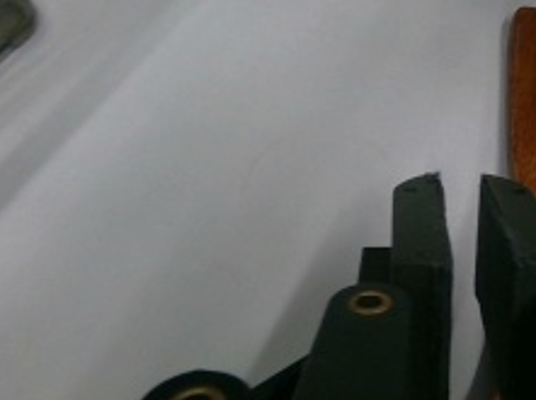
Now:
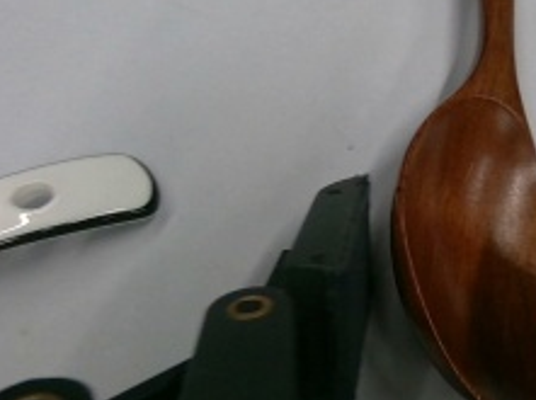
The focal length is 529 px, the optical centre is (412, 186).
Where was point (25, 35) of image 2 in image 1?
[25, 303]
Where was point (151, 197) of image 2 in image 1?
out of view
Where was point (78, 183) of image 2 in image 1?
out of view
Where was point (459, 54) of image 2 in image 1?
hidden
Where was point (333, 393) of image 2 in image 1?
on the gripper
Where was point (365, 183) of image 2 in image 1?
on the gripper
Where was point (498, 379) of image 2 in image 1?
moved
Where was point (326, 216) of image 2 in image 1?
on the gripper
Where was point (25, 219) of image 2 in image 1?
out of view
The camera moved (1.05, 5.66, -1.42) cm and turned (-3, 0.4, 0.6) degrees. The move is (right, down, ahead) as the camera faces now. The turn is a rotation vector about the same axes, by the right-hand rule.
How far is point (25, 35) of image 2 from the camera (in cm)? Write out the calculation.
Match in image 1: (25, 303)
Lens distortion: small
With the camera's turn undone = (25, 303) rotated by (3, -0.4, -0.6) degrees = (24, 279)
Disparity in y = 279 - 35 = 244 px
Pixels from centre = 279 - 186 = 93 px
Depth = (focal length · move down - pixels from centre · move ahead) / disparity = (529 · 5.66 - 93 · (-1.42)) / 244 = (2994.14 - (-132.06)) / 244 = 3126.2 / 244 = 12.8 cm
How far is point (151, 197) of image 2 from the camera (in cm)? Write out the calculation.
Match in image 1: out of view, so can't triangulate
Depth by eye ≈ 10.8 cm
